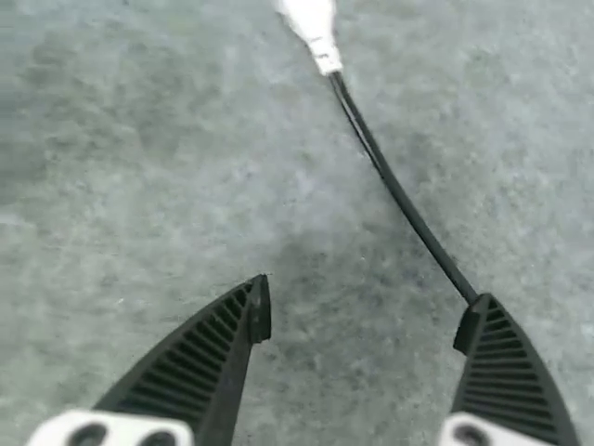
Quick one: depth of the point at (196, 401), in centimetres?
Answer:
approximately 8.4 cm
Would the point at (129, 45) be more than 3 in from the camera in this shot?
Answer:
yes
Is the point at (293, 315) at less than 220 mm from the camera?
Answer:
yes
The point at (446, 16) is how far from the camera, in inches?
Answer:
approximately 7.8 in
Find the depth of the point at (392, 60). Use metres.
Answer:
approximately 0.189 m
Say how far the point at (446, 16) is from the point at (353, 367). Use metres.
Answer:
approximately 0.163 m
